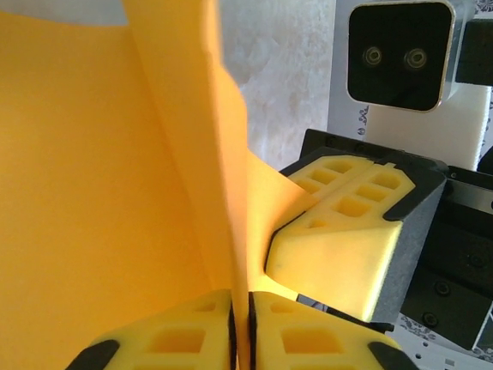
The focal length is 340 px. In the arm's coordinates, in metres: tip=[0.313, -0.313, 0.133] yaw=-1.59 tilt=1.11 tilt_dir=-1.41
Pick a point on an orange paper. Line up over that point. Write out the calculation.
Orange paper: at (75, 189)
Spot straight below the gripper: (21, 231)
Offset right in the picture ~ 0.022 m
Offset up in the picture ~ 0.013 m
Picture right, in the arm's axes = (cos(yaw), sin(yaw)) = (cos(-1.59), sin(-1.59)) = (-0.019, -1.000)
Picture up, in the arm's axes = (-sin(yaw), cos(yaw)) = (1.000, -0.019)
Move = offset right * picture right + offset up * picture up = 0.022 * (-0.019, -1.000) + 0.013 * (1.000, -0.019) = (0.013, -0.022) m
New position = tip + move = (0.313, -0.313) + (0.013, -0.022) = (0.326, -0.335) m
Distance to move = sqrt(0.013**2 + (-0.022)**2) = 0.026 m
Lined up before moving (within 0.02 m)? 0.026 >= 0.02, so no
